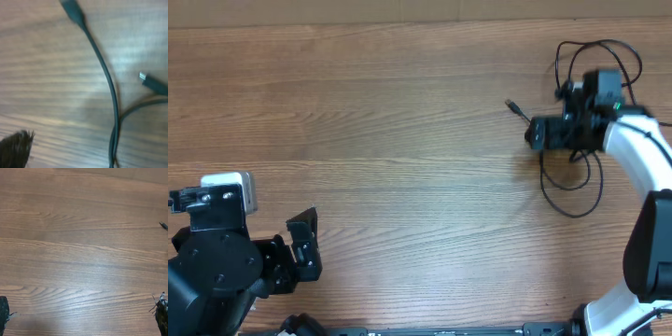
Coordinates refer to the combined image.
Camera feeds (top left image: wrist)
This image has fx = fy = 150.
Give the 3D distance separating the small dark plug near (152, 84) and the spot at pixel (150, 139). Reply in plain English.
It comes to 5.6cm.
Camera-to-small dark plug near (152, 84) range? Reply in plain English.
It's about 13.2cm away.
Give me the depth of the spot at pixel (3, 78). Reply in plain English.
It's 19.8cm away.
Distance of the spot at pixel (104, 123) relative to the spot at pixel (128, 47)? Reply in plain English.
8.1cm
